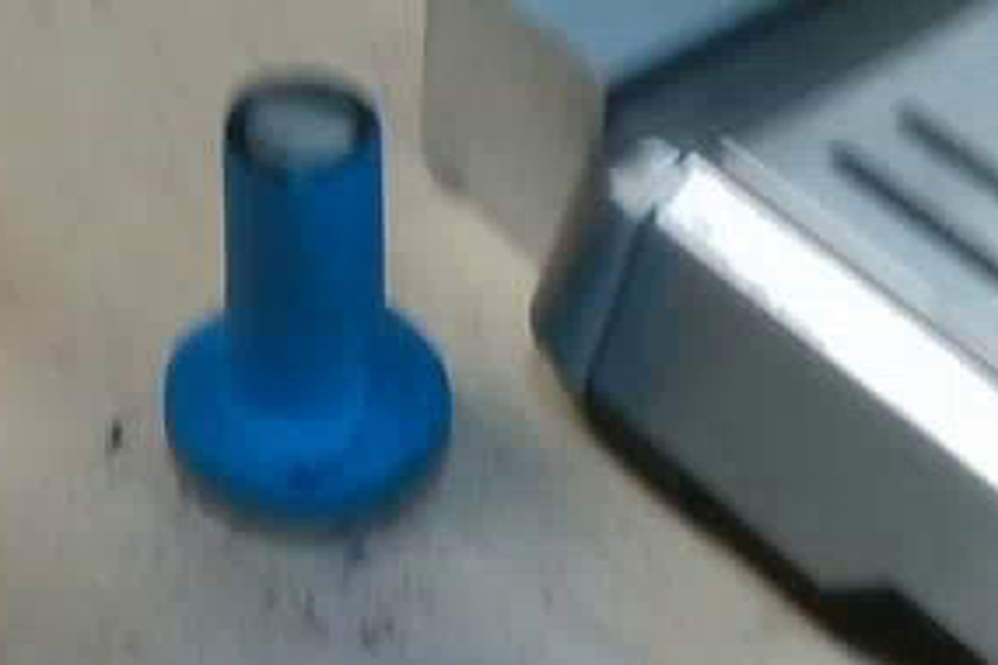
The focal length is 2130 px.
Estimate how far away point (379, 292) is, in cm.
35.8
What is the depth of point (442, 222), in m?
0.424
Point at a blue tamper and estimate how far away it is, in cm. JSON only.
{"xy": [306, 400], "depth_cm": 35.8}
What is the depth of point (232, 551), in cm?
36.7
